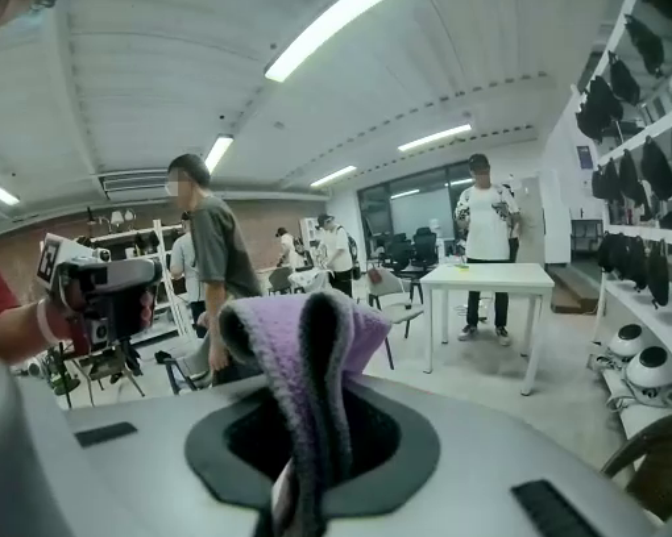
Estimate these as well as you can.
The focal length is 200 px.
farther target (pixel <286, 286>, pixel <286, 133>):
Pixel <286, 286>
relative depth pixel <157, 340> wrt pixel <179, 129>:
0.74 meters
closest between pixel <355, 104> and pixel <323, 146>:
Pixel <355, 104>
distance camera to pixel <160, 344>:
2.38 meters
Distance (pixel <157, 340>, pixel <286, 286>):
2.55 meters
